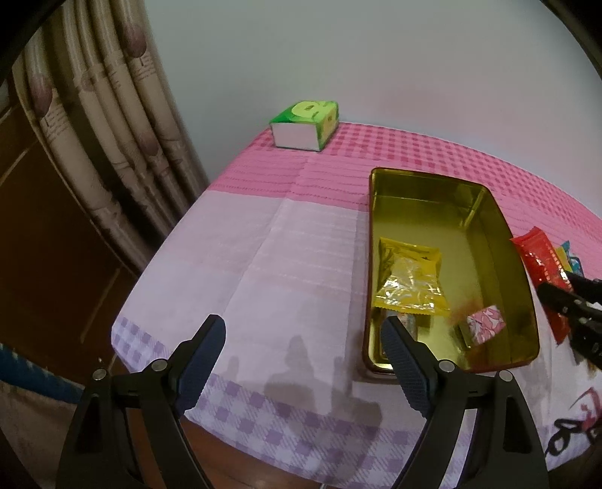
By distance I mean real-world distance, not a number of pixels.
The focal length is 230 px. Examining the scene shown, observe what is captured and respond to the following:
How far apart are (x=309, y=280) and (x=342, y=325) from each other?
5.9cm

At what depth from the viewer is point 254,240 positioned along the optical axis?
0.281m

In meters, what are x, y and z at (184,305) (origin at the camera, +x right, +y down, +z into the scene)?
(-0.132, 0.058, 0.234)

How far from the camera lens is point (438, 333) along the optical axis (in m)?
0.185

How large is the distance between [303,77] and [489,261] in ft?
1.660

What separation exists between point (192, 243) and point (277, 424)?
0.244m

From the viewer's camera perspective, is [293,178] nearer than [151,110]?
Yes

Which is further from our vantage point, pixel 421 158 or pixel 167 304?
pixel 421 158

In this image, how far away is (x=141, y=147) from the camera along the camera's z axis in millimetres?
531

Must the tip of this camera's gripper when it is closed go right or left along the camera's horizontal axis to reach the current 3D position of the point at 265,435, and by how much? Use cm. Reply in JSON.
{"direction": "left", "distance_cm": 3.0}

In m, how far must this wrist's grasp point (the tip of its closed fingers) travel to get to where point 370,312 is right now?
0.060

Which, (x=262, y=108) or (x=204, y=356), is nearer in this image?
(x=204, y=356)

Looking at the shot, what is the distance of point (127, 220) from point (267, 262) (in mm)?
597

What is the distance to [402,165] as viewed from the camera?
1.141 feet

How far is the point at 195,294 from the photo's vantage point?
0.242 m

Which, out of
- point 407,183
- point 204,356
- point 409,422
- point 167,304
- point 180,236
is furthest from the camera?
point 180,236

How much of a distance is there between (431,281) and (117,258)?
811mm

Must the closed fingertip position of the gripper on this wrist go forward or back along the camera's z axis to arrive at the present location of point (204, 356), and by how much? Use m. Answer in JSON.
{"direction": "back", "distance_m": 0.049}

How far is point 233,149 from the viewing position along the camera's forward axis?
0.658m

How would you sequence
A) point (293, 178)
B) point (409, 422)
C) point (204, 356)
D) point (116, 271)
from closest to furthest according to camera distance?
point (204, 356) < point (409, 422) < point (293, 178) < point (116, 271)

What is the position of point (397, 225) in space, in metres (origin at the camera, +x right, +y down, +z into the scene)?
(0.118, -0.035, 0.267)

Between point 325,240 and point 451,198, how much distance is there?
7.57 inches

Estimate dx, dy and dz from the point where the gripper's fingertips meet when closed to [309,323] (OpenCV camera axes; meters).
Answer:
(0.008, 0.030, 0.080)

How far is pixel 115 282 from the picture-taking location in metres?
0.627

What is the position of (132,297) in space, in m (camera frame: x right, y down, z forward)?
(-0.227, 0.058, 0.246)

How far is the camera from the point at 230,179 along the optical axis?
1.213 ft

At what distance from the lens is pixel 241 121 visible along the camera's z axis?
0.562m
